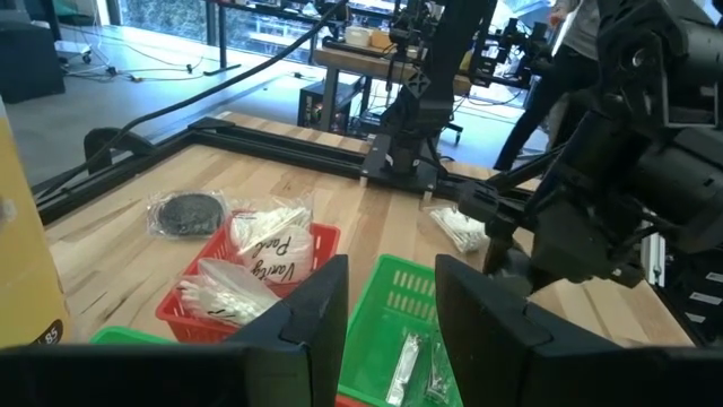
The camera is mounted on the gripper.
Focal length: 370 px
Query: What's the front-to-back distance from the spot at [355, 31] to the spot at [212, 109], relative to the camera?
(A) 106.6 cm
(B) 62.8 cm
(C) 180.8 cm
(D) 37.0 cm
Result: (A)
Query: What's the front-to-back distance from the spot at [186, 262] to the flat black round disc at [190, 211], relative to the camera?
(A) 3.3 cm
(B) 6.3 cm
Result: (B)
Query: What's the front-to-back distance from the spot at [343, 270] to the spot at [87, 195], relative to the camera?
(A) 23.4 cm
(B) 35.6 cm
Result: (B)
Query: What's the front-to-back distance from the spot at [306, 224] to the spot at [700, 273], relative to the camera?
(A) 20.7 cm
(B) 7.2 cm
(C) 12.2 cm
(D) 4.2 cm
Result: (A)
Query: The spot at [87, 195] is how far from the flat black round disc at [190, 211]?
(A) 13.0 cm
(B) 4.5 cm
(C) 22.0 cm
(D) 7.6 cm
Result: (A)
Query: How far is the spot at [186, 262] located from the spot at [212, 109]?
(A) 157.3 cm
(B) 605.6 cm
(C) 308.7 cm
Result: (C)
